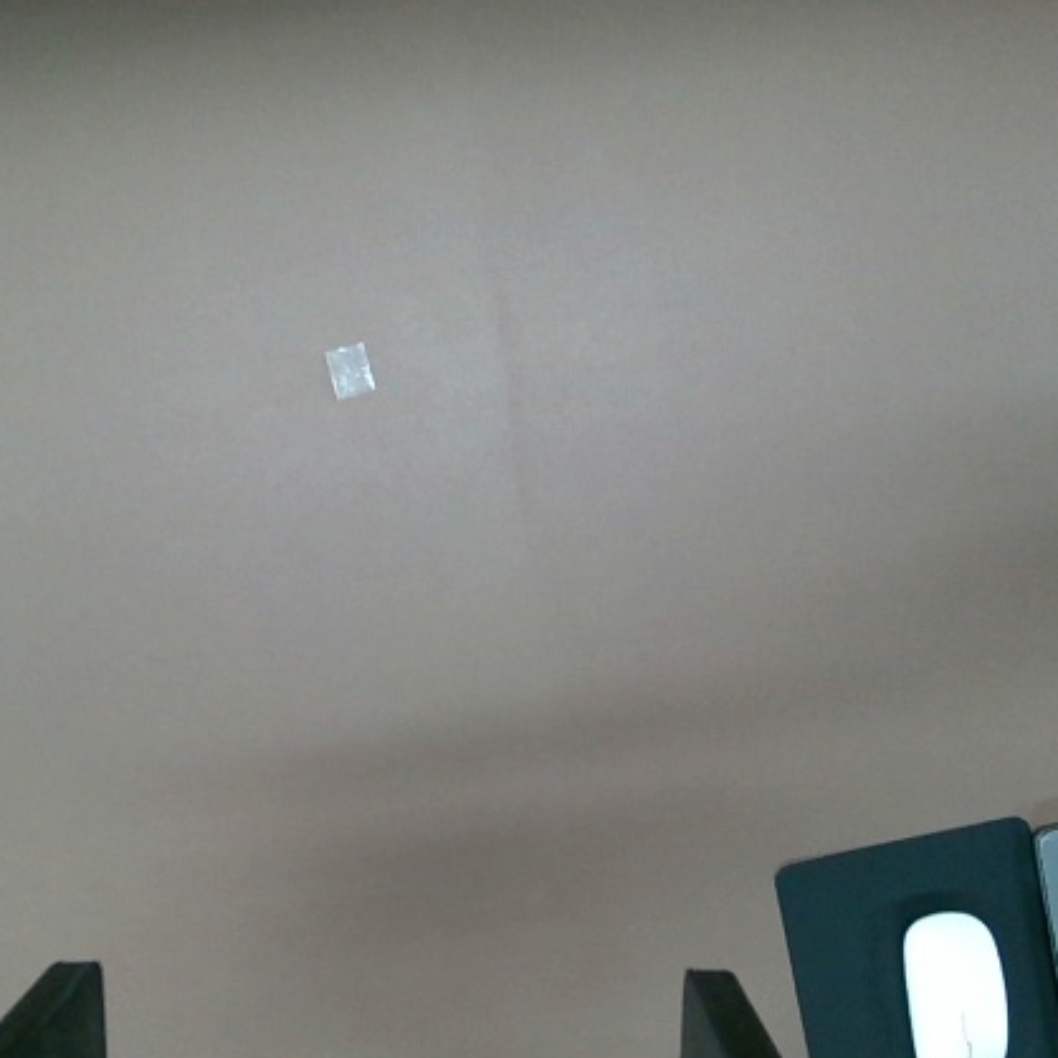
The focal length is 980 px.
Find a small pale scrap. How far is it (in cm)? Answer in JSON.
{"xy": [353, 373], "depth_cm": 59.6}
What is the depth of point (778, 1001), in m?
0.633
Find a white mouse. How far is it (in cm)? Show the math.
Location: (952, 963)
Opposite edges: (910, 1002), (1003, 991)
Size in the image = √((1003 - 910)² + (1002 - 991)²) = 94 px
Actual size ≈ 5.8 cm
Depth = focal length · actual size / size in the image = 980 · 5.8 / 94 = 60.5 cm
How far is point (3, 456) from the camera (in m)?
0.608
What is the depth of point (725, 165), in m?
0.575
